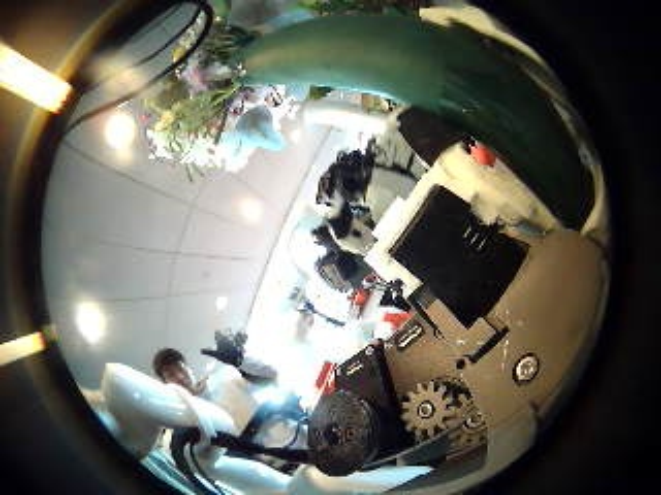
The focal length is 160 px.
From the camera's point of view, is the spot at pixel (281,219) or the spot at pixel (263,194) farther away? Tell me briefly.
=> the spot at pixel (281,219)
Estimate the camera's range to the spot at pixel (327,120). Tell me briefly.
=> Depth: 9 feet.
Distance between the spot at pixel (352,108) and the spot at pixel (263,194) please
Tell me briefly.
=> About 8 feet, straight-line.
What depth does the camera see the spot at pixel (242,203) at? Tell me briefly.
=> About 7 feet.
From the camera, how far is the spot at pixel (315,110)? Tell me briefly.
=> Somewhere near 9 feet.
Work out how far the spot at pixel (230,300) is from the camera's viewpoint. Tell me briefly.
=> Roughly 8 feet.
